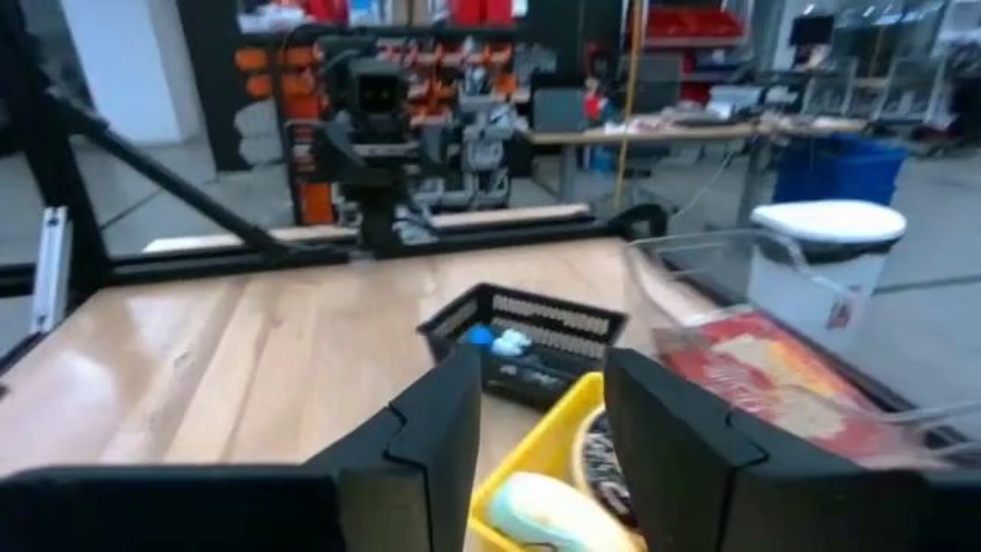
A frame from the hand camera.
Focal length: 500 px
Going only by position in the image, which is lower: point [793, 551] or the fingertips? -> Point [793, 551]
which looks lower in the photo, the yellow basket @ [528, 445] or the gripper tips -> The yellow basket @ [528, 445]
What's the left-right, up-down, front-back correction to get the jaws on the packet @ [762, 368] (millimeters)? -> Right: 194mm / down: 140mm / forward: 233mm
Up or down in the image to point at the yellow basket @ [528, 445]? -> Down
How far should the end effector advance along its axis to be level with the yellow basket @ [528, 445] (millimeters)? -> About 140mm
